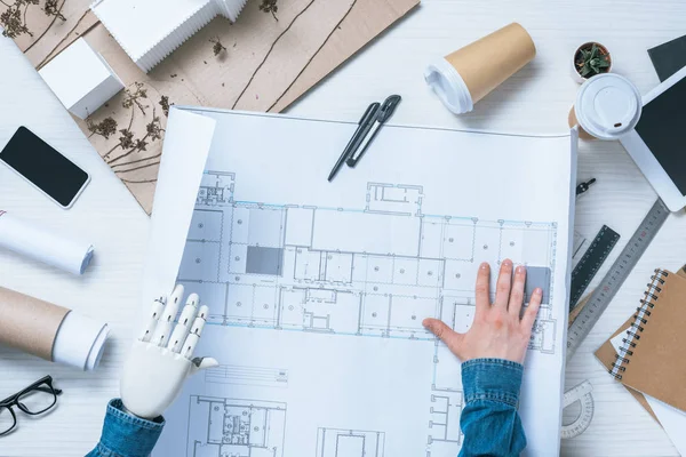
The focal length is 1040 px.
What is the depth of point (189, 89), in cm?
155.7
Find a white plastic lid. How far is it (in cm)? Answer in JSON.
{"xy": [608, 106], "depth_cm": 149.8}
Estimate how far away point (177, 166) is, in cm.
144.8
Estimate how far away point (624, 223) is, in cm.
158.3
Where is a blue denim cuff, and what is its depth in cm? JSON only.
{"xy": [492, 381], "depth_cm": 149.3}
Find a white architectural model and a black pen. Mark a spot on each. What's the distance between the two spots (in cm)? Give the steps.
White architectural model: pixel (81, 79), depth ≈ 150.9 cm
Black pen: pixel (357, 137), depth ≈ 153.6 cm
Gap across the image ≈ 41.0 cm
Depth gap = 153.6 - 150.9 = 2.7 cm
Distance = √(gap across the image² + depth gap²) = √(41.0² + 2.7²) = 41.1 cm
